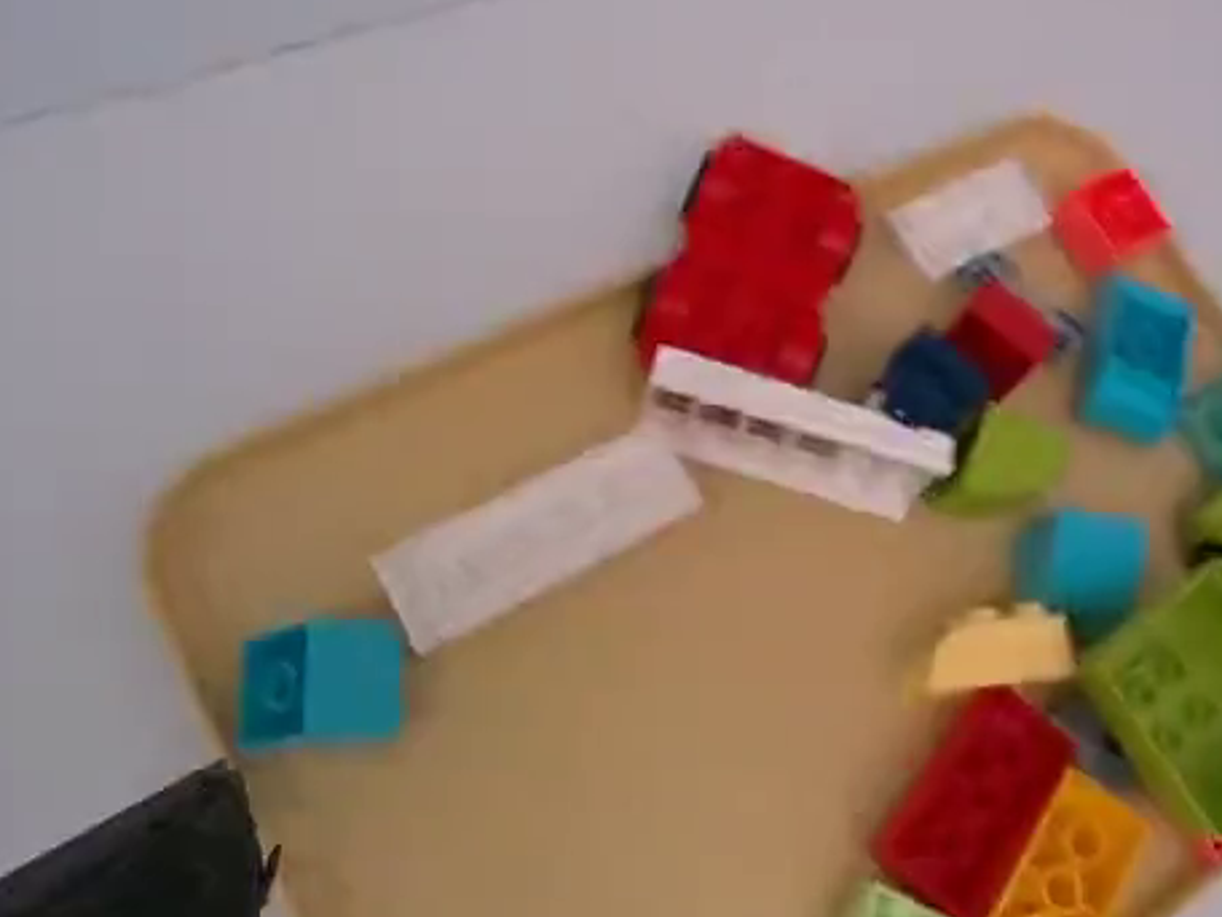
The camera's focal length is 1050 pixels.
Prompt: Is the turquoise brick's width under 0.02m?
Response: No.

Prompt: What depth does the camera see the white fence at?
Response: It's 0.338m away.

